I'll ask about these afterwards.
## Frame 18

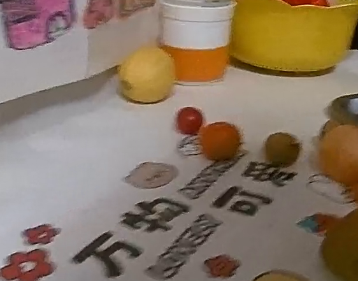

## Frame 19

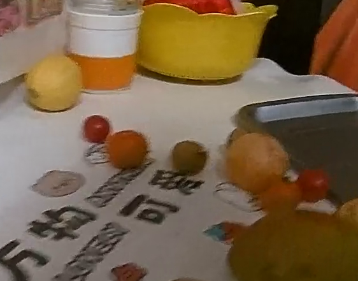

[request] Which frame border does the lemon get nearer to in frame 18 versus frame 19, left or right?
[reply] Right.
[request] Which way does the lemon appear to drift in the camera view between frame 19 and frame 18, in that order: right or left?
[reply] Right.
